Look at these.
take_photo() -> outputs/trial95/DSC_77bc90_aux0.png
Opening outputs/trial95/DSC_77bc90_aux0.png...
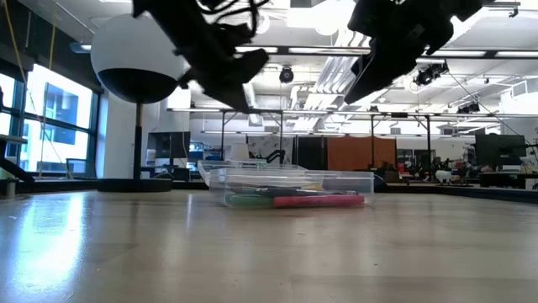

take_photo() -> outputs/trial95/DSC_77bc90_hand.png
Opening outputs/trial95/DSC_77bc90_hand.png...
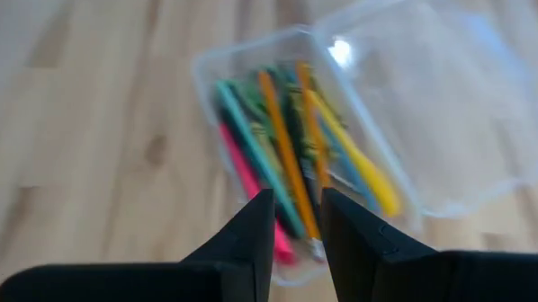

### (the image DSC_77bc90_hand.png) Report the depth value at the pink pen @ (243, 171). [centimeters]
Around 24.6 centimetres.

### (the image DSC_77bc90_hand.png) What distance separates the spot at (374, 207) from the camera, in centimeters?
Around 24.3 centimetres.

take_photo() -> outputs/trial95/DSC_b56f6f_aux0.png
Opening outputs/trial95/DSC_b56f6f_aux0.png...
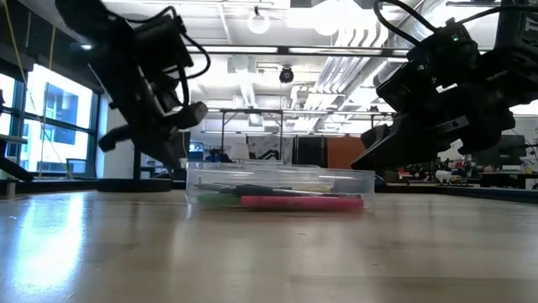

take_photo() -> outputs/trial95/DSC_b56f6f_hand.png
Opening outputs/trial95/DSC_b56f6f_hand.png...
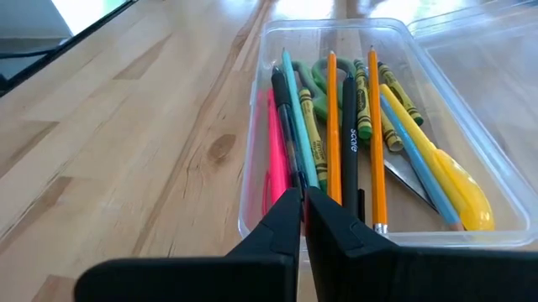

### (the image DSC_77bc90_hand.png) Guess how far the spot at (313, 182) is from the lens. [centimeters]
Around 24.3 centimetres.

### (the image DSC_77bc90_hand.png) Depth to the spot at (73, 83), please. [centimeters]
Around 29.1 centimetres.

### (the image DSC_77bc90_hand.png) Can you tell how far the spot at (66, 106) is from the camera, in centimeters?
Around 28.0 centimetres.

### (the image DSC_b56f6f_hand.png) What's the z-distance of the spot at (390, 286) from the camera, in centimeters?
Around 3.9 centimetres.

